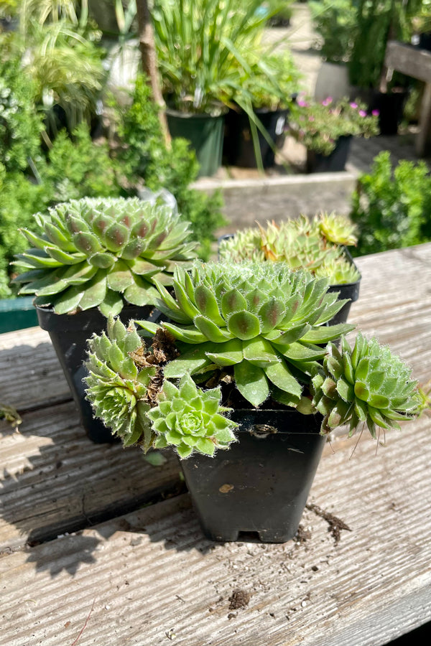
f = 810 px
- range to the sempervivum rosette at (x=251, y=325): 434 mm
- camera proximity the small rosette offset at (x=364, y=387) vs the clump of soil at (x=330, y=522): the small rosette offset
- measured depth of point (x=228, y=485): 472 mm
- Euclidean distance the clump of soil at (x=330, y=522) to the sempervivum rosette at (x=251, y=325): 153 mm
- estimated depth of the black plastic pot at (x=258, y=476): 469 mm
